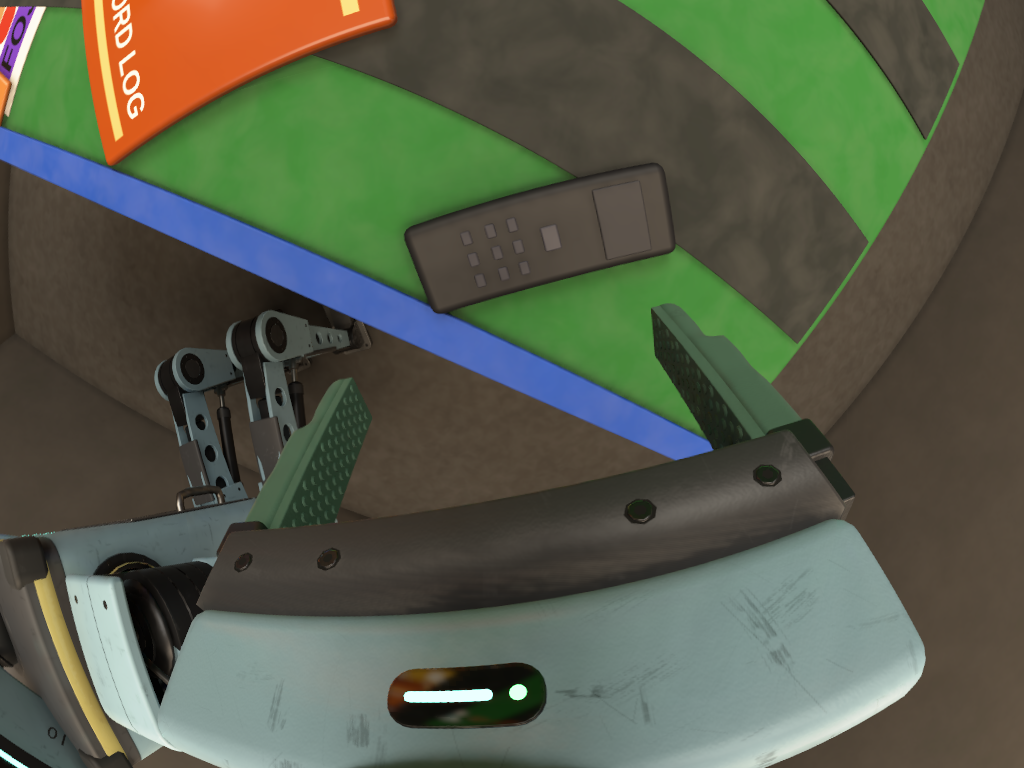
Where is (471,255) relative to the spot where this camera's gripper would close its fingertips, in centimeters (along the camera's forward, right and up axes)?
(12.8, -2.4, 8.1)

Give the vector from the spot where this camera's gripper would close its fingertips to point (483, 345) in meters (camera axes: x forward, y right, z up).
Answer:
(0.179, -0.019, 0.023)

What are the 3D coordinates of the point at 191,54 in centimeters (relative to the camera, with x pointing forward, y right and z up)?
(17.7, -22.8, 23.5)

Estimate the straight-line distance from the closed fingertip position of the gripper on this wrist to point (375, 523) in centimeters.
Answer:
9.2

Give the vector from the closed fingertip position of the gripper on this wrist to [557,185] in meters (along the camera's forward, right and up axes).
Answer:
(0.111, 0.034, 0.126)

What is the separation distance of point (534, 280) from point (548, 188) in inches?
2.60

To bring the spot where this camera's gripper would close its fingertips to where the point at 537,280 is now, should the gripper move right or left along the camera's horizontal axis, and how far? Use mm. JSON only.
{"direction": "right", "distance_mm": 22}

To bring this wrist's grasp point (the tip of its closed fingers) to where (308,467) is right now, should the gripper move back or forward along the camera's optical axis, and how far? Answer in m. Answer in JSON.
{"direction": "back", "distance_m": 0.042}

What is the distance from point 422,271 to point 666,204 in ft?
0.59

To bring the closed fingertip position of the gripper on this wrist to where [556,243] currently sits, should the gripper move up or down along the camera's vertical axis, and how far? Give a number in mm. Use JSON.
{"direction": "up", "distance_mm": 89}

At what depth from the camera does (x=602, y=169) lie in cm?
26.5

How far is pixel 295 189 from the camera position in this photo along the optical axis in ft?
0.85

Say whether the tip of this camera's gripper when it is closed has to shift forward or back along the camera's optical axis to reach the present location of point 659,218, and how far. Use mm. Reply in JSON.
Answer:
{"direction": "forward", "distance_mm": 121}

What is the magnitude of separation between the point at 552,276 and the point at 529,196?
6.0cm

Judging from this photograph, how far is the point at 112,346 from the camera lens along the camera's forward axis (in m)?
1.07

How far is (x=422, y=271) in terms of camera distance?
28.8 cm

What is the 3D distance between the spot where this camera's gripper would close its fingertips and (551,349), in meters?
0.20

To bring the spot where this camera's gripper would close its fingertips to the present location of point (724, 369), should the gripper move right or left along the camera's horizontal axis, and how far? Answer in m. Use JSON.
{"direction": "right", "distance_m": 0.058}

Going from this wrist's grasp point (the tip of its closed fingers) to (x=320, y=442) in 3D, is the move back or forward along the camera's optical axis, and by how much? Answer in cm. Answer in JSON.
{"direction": "back", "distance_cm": 3.2}

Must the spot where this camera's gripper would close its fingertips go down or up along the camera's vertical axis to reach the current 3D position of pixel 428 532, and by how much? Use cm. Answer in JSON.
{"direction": "down", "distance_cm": 3.0}
